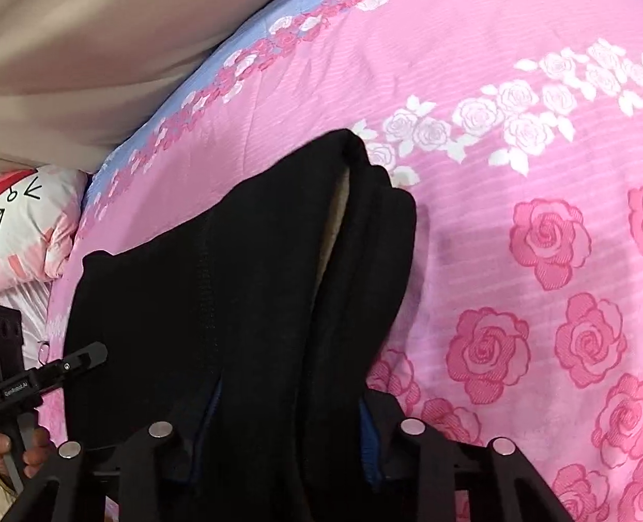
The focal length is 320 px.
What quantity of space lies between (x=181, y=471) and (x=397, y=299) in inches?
3.76

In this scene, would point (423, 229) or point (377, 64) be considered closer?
point (423, 229)

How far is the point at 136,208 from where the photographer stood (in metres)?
0.380

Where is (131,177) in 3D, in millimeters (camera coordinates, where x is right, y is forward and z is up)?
(-323, 466, 151)

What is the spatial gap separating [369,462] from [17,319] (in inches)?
14.49

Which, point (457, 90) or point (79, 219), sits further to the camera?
point (79, 219)

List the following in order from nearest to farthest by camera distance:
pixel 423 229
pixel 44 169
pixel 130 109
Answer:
pixel 423 229 → pixel 130 109 → pixel 44 169

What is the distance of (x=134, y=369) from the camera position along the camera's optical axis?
18.8 cm

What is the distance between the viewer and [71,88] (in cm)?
38.9

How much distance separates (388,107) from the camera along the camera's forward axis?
180 millimetres

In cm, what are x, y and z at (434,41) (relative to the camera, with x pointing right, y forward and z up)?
(8.6, 17.9, 15.9)

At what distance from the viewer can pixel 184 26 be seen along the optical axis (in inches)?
13.50

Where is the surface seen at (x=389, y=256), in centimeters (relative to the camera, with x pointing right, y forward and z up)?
(2.7, 12.4, 0.2)

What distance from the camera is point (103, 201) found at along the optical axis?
55.1cm

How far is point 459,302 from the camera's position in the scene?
0.118 meters

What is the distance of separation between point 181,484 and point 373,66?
0.848 ft

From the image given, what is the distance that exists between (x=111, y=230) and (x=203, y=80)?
0.284 m

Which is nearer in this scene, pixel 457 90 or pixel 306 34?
pixel 457 90

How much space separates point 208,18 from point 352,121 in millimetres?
354

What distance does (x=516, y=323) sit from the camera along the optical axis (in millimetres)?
101

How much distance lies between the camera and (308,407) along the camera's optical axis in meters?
0.099

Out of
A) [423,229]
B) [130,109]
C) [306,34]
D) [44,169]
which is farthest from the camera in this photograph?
[44,169]

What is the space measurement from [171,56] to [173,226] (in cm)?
34.3
